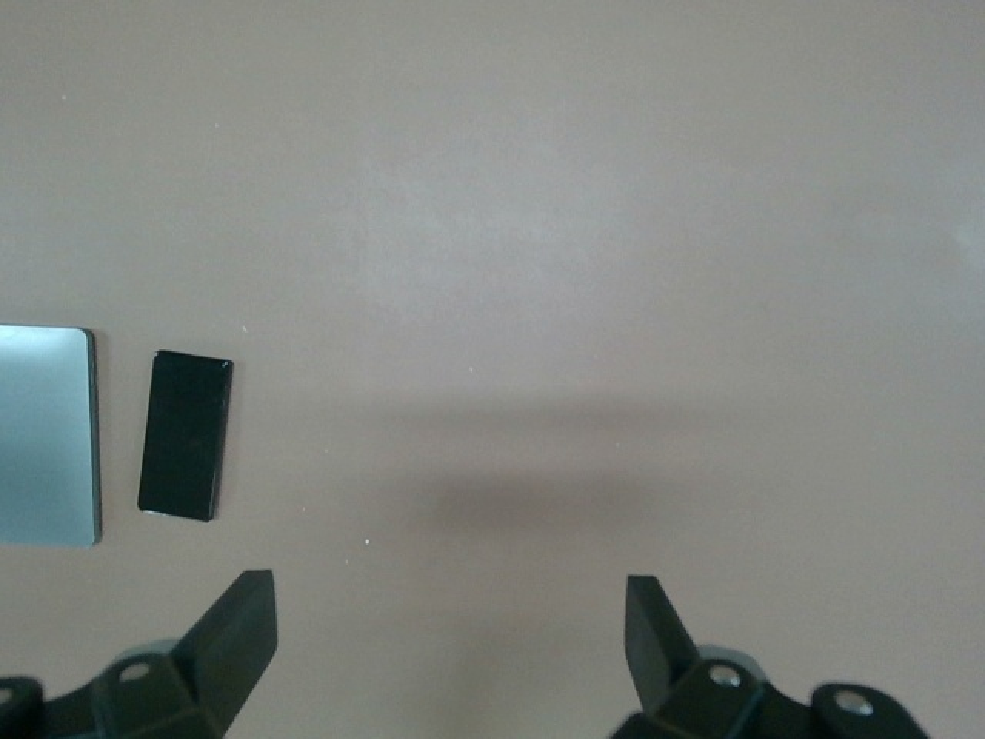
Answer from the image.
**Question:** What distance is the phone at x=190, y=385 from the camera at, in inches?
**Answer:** 21.7 in

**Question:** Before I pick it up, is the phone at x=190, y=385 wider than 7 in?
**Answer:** no

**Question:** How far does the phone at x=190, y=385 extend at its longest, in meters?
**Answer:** 0.154 m

